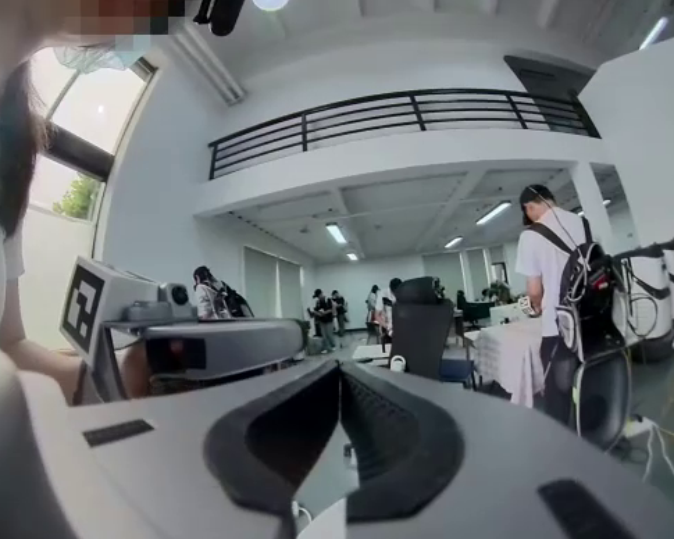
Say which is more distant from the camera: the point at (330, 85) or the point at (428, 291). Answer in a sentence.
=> The point at (330, 85) is further away.
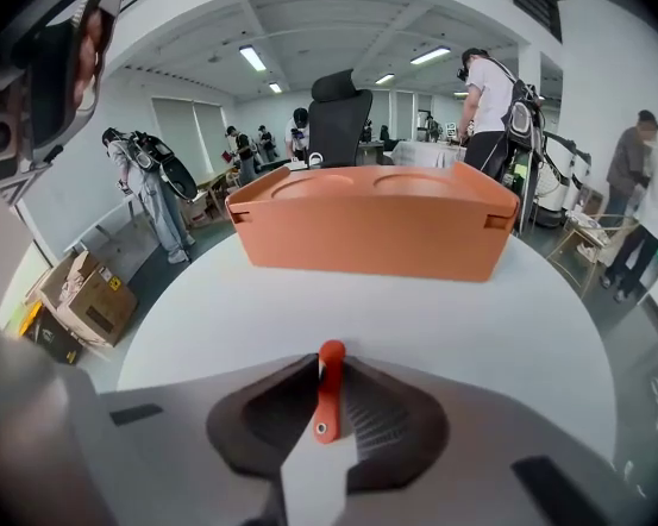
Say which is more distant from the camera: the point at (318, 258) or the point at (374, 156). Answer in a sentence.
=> The point at (374, 156) is further away.
